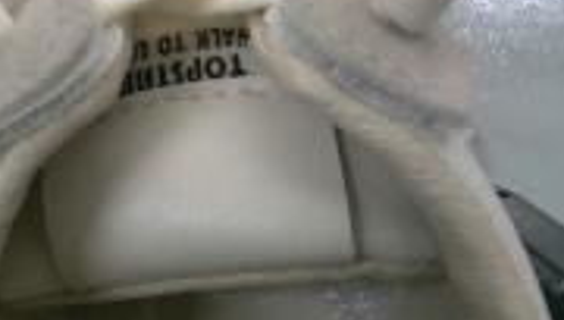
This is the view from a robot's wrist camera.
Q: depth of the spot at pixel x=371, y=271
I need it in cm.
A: The depth is 7.4 cm.
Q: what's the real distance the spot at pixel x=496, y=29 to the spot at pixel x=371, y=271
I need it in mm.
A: Looks like 116 mm.
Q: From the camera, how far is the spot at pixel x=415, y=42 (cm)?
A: Maybe 7.4 cm.
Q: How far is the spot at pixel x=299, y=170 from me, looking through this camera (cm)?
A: Somewhere near 7.3 cm.
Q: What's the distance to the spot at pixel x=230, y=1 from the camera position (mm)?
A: It's about 74 mm away.
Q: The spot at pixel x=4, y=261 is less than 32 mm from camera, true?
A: no
